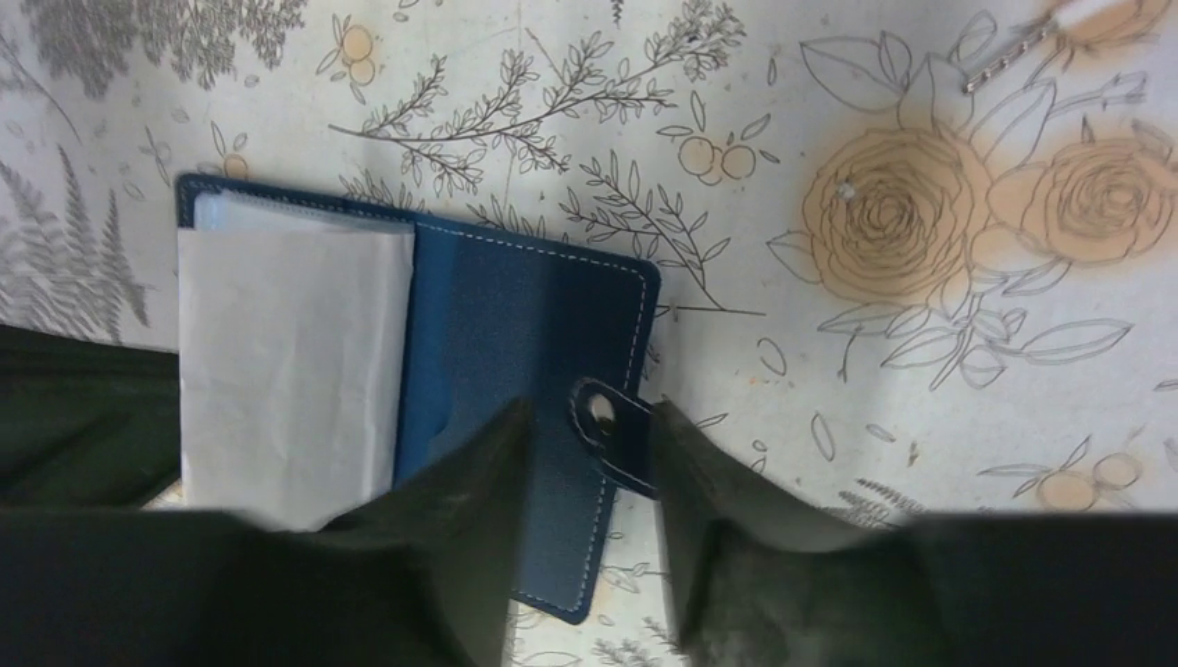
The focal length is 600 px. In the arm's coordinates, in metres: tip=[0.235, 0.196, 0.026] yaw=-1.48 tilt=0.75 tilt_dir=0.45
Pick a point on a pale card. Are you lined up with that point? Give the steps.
Pale card: at (292, 353)
Where the gripper would land if it went straight down: (606, 400)
Gap right in the image ≈ -0.077 m
Gap up in the image ≈ 0.015 m
Image right, in the arm's axes = (cos(yaw), sin(yaw)) = (cos(-1.48), sin(-1.48)) = (0.091, -0.996)
Image up, in the arm's axes = (-sin(yaw), cos(yaw)) = (0.996, 0.091)
Move = gap right * image right + gap up * image up = -0.077 * (0.091, -0.996) + 0.015 * (0.996, 0.091) = (0.008, 0.078) m
New position = tip + move = (0.235, 0.196) + (0.008, 0.078) = (0.243, 0.274) m
Distance to move = sqrt(0.008^2 + 0.078^2) = 0.078 m
Lined up (within 0.02 m)? 0.078 >= 0.02, so no
